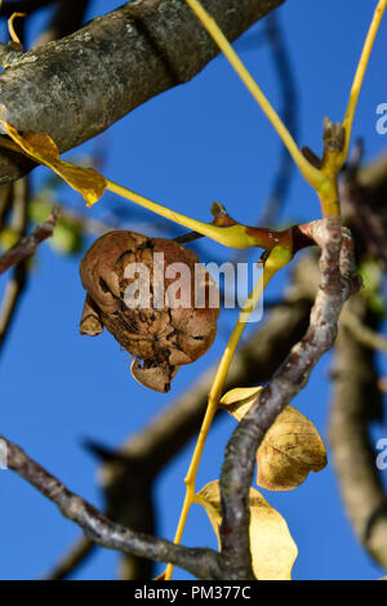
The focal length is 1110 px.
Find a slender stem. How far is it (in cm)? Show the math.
Pixel: (219, 381)
Opposite edges: (165, 579), (276, 246)
Span in the image = √((276 - 165)² + (579 - 246)²) = 351 px
Real span ≈ 9.4 cm
Distance = focal length · real span / span in the image = 1110 · 9.4 / 351 = 29.7 cm
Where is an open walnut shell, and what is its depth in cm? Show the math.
Pixel: (156, 317)
Opposite edges: (103, 236), (190, 362)
Span in the image = √((190 - 103)² + (362 - 236)²) = 153 px
Real span ≈ 4.3 cm
Distance = focal length · real span / span in the image = 1110 · 4.3 / 153 = 31.2 cm
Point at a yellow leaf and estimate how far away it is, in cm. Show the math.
Pixel: (281, 444)
Opposite edges: (236, 388), (306, 476)
Span in the image = √((306 - 236)² + (476 - 388)²) = 112 px
Real span ≈ 3.1 cm
Distance = focal length · real span / span in the image = 1110 · 3.1 / 112 = 30.7 cm
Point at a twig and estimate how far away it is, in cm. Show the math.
Pixel: (283, 391)
Opposite edges: (231, 576), (345, 231)
Span in the image = √((345 - 231)² + (576 - 231)²) = 363 px
Real span ≈ 8.6 cm
Distance = focal length · real span / span in the image = 1110 · 8.6 / 363 = 26.3 cm
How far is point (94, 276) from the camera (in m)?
0.315
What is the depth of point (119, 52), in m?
0.342
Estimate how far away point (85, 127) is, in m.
0.329
